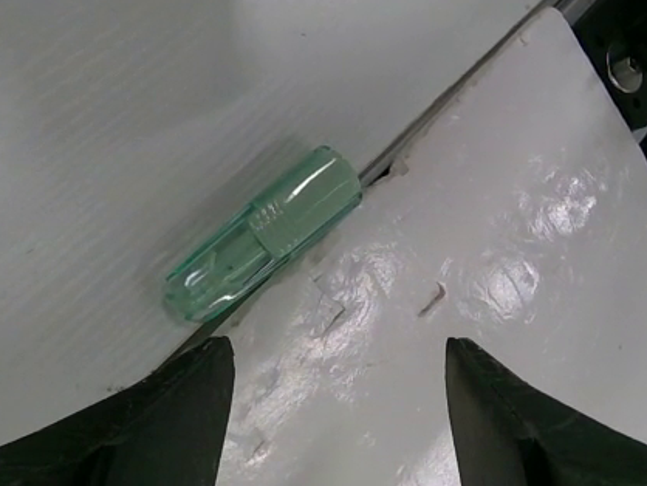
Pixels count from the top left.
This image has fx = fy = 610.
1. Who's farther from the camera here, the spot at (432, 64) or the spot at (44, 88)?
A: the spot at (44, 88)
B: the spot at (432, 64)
B: the spot at (432, 64)
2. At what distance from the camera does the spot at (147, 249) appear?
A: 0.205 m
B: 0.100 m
A: 0.205 m
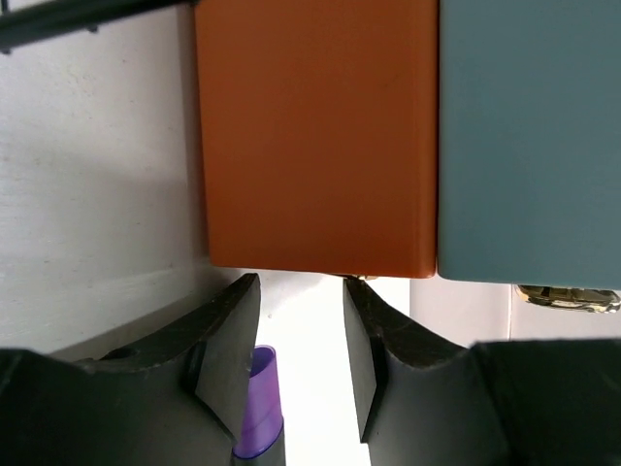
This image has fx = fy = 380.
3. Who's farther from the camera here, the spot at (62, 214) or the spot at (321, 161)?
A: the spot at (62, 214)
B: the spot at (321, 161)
B: the spot at (321, 161)
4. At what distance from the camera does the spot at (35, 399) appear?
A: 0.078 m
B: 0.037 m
B: 0.037 m
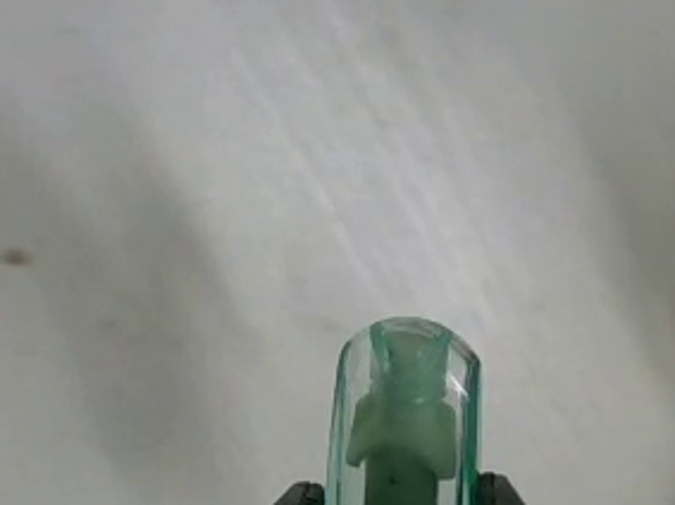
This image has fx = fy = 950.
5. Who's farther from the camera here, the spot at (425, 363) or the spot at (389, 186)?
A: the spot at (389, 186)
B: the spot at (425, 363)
A: the spot at (389, 186)
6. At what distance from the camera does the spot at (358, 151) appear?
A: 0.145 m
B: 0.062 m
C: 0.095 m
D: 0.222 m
D: 0.222 m
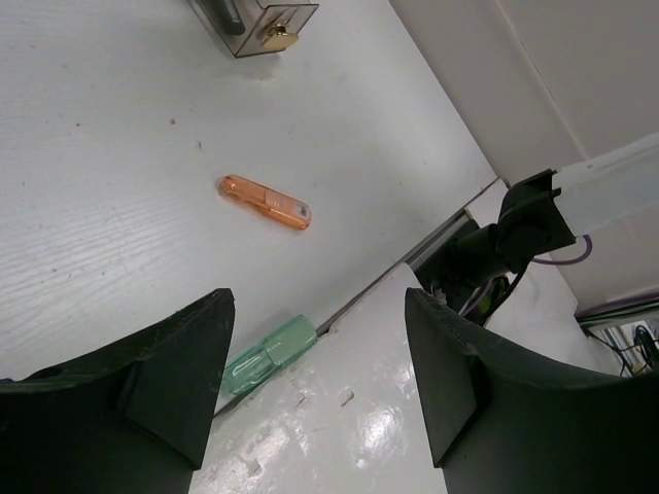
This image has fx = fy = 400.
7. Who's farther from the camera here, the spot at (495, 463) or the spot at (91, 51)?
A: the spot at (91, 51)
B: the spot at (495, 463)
A: the spot at (91, 51)
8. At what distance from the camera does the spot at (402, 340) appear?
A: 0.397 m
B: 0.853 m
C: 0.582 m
A: 0.397 m
